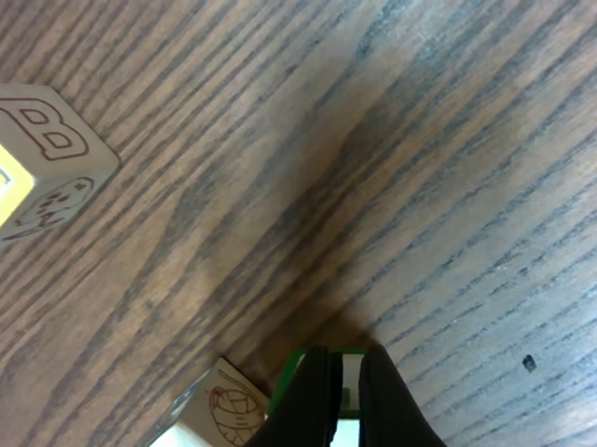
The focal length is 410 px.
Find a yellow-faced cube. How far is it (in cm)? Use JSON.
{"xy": [27, 162], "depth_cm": 9.0}
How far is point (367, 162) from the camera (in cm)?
10.7
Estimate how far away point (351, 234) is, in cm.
11.3
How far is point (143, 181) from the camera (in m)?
0.12
